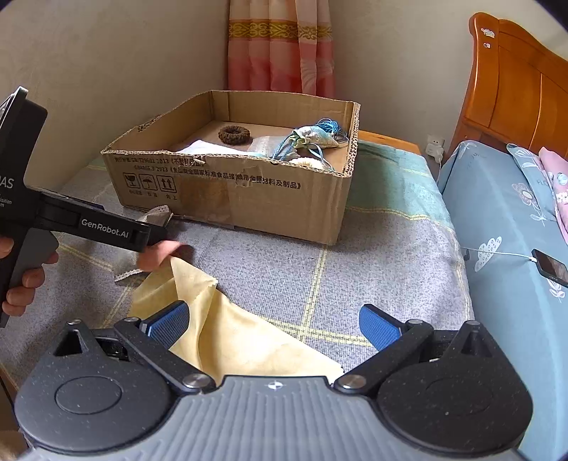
Judging from the image, how far is the surface at (378, 86) from the surface at (138, 75) in centimetres?
Answer: Roughly 98.2cm.
Judging from the image, how far is the surface at (484, 223) from the surface at (325, 72) in centimetres?
Answer: Roughly 72.1cm.
Judging from the image, how far is the surface at (296, 85) from the surface at (150, 214) in centimetres?
Answer: Roughly 72.5cm.
What is the range offset of the surface at (378, 86) behind the surface at (150, 214) in centimetres?
Answer: Roughly 72.5cm.
Estimate depth: the surface at (138, 75). I need it in centimetres.
Answer: Roughly 41.0cm.
